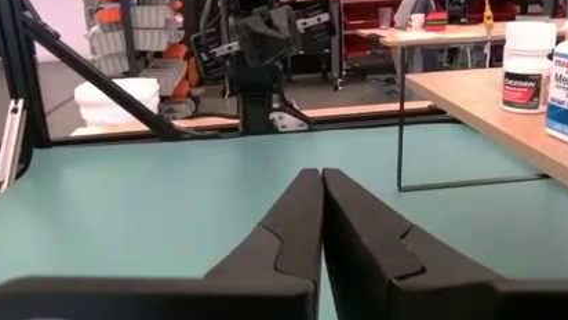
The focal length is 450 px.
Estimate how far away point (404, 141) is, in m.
0.711
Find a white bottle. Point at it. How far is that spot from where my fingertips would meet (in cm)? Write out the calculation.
Where the fingertips would meet: at (318, 184), depth ≈ 10.9 cm
White bottle: at (531, 36), depth ≈ 34.7 cm
Ahead = object depth − fingertip depth = 34.7 − 10.9 = 23.8 cm
Right of the fingertips ≈ 19.0 cm
Down from the fingertips ≈ -7.5 cm
Total distance = √(ahead² + right² + down²) = √(23.8² + 19.0² + (-7.5)²) = 31.4 cm
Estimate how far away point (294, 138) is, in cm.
73.9
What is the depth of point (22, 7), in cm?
65.4
